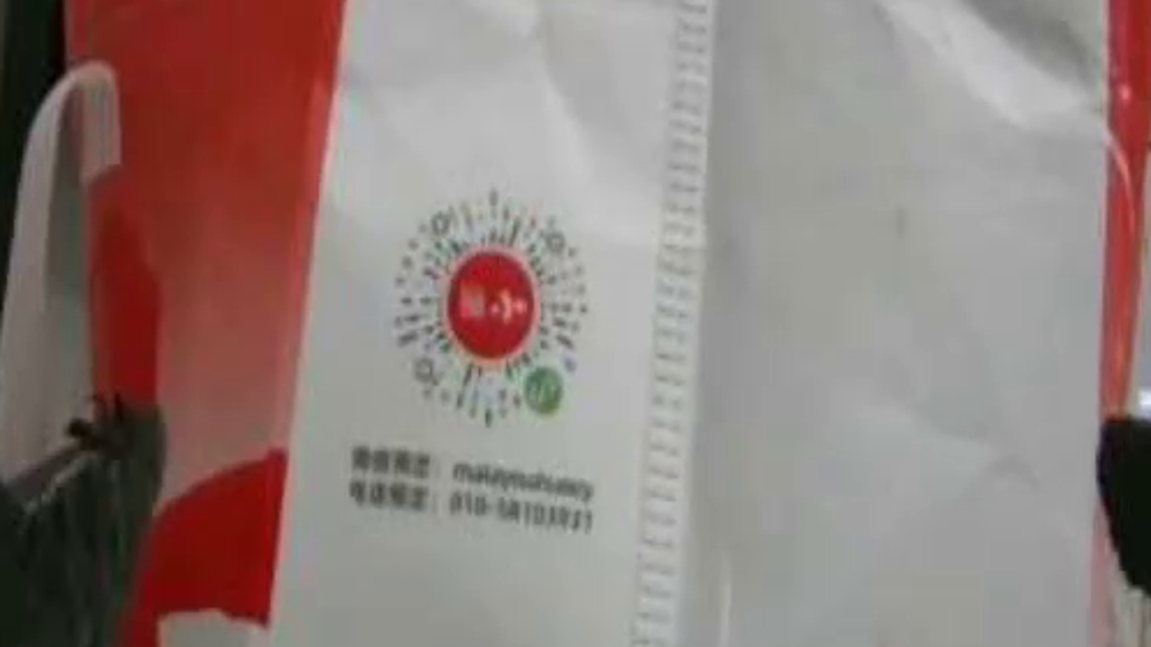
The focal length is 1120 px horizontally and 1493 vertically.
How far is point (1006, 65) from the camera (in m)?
0.277
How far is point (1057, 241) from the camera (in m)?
0.272
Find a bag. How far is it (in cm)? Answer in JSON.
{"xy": [613, 283], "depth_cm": 27.8}
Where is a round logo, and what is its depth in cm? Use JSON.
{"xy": [491, 283], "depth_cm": 27.6}
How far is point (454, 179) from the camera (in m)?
0.281
